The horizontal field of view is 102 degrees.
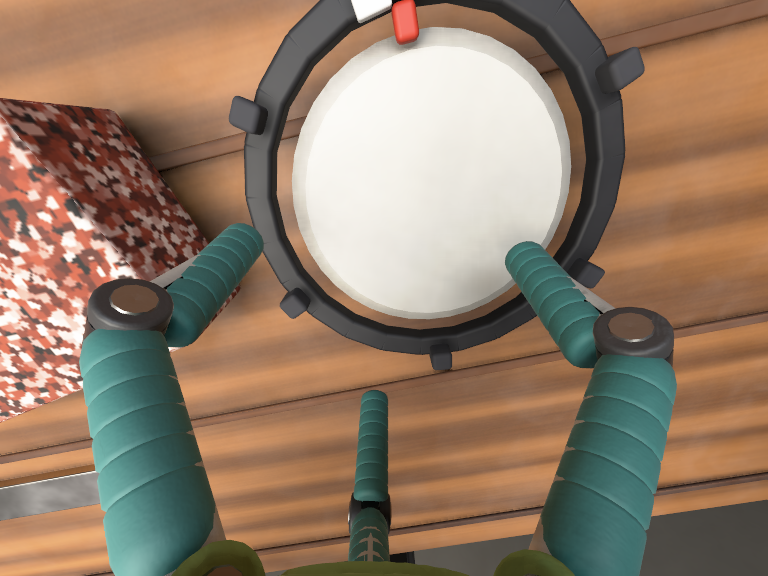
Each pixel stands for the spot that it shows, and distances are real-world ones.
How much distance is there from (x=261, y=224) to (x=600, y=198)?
0.468 feet

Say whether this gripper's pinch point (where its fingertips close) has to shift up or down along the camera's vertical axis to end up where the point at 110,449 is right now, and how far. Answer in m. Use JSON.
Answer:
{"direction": "down", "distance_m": 0.017}

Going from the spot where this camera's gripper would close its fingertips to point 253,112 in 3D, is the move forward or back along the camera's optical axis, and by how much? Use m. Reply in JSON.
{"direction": "back", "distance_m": 0.022}

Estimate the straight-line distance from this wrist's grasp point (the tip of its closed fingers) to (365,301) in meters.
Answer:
0.024

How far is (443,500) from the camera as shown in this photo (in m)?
0.293

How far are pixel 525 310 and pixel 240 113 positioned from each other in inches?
5.70

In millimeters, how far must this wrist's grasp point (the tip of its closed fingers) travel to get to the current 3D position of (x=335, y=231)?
39

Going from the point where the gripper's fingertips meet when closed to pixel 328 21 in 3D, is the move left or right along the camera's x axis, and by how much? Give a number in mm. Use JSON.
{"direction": "left", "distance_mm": 18}

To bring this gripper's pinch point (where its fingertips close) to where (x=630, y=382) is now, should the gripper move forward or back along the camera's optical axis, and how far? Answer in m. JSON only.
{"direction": "back", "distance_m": 0.069}

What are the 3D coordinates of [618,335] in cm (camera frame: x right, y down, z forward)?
(5.0, 1.0, 6.7)

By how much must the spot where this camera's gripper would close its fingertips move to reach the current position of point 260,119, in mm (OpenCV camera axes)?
(-43, -69, -19)

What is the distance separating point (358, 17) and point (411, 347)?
133mm

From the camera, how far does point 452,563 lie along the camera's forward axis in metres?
1.418

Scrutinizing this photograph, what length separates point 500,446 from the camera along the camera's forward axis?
26.4 cm

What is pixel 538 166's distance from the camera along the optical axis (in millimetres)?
125

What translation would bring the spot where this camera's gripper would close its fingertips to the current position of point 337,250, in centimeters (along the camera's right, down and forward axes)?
(-2.0, -2.5, 0.8)

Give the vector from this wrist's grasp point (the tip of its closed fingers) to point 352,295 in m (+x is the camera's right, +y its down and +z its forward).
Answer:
(-0.014, -0.005, 0.022)

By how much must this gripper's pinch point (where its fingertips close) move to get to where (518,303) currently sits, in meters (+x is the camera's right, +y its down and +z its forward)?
(0.067, -0.001, 0.023)

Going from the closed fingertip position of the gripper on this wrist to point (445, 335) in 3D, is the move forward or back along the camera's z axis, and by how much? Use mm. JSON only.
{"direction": "forward", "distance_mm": 27}

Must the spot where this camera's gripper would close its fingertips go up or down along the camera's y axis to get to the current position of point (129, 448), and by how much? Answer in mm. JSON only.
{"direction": "down", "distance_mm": 17}
